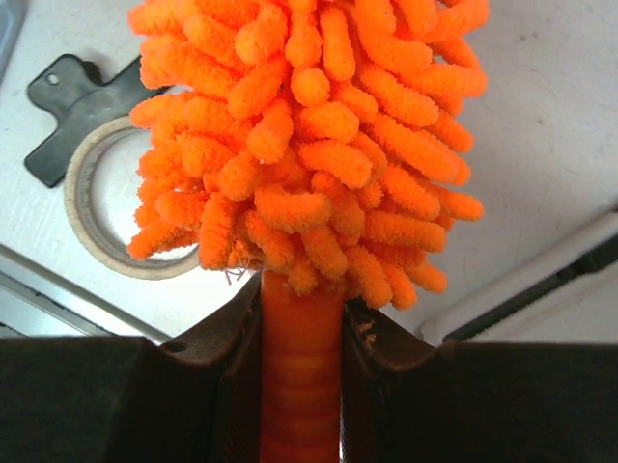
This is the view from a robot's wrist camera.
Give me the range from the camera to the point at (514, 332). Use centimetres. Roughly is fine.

21 cm

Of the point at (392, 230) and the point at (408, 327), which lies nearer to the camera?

The point at (392, 230)

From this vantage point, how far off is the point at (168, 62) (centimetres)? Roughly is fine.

9 cm

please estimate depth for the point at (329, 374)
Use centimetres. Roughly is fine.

11 cm

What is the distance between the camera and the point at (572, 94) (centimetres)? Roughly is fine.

20 cm

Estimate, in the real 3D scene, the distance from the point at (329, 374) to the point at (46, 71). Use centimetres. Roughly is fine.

21 cm

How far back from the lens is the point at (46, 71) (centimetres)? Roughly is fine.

20 cm

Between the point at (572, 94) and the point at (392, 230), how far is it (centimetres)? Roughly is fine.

17 cm

